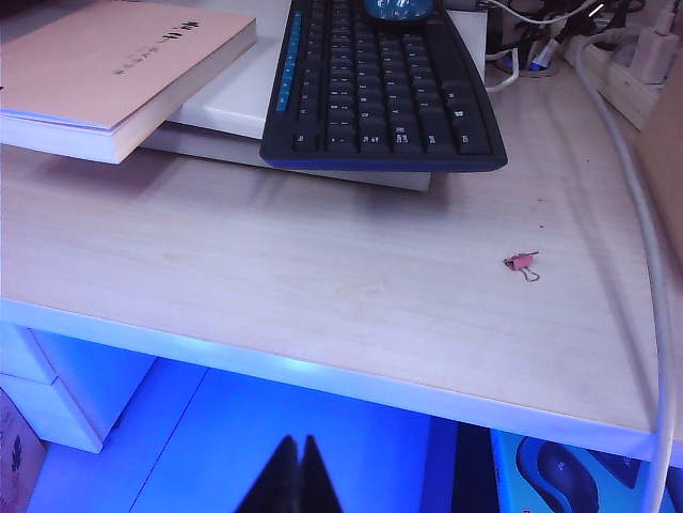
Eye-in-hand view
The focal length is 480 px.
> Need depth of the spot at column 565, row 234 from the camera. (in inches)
13.4 inches
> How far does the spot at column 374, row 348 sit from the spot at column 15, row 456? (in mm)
903 millimetres
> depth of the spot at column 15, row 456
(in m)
0.860 metres
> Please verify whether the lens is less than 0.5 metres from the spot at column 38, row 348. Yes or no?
no
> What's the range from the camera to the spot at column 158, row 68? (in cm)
34.0 centimetres
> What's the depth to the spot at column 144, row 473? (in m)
0.910 metres
